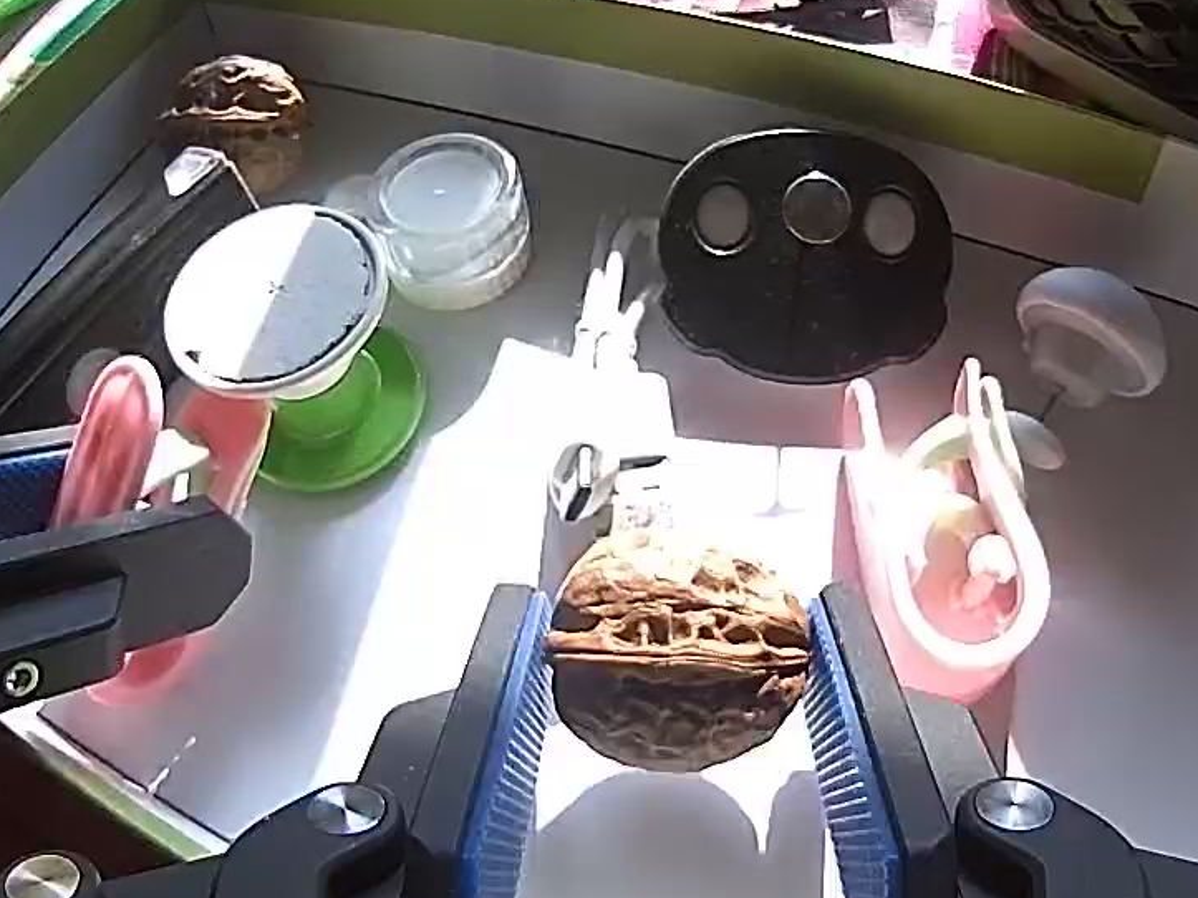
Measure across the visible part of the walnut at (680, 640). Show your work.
Real size ≈ 2.6 cm
Opposite edges: (650, 769), (703, 548)
Apparent size = √((703 - 650)² + (769 - 548)²) = 227 px
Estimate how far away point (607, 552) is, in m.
0.116
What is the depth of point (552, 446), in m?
0.156
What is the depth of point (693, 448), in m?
0.156
